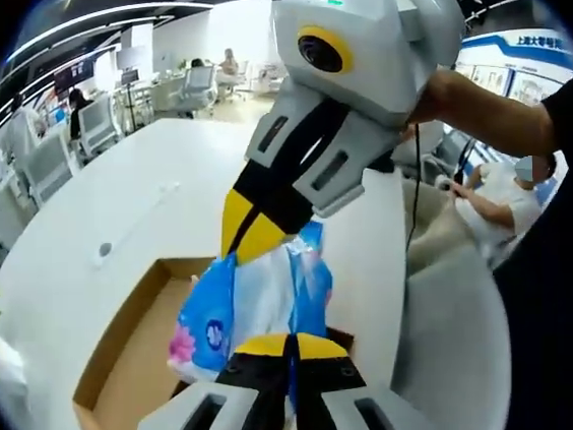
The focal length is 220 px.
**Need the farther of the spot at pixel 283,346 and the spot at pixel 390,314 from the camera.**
the spot at pixel 390,314

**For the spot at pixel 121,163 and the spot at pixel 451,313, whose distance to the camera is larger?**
the spot at pixel 121,163

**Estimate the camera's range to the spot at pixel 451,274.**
273 mm

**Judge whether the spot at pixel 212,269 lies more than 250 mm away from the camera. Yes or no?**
no

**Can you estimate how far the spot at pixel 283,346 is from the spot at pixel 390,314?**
307 mm

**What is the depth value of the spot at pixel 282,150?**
124 mm

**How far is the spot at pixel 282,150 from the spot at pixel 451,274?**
344 mm

